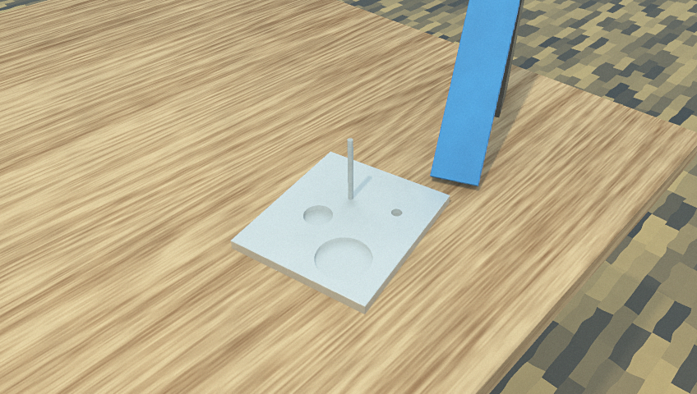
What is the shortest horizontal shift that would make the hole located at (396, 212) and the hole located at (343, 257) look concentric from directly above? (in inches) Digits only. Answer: 2.5
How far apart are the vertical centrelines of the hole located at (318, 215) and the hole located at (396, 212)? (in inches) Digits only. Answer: 2.5
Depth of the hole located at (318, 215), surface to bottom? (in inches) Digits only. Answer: 0.2
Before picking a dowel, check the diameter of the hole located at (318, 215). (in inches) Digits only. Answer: 0.9
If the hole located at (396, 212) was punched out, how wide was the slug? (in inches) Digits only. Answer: 0.3
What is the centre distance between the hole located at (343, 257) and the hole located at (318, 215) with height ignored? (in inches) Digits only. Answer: 2.0
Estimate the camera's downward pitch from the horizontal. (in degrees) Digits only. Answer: 40
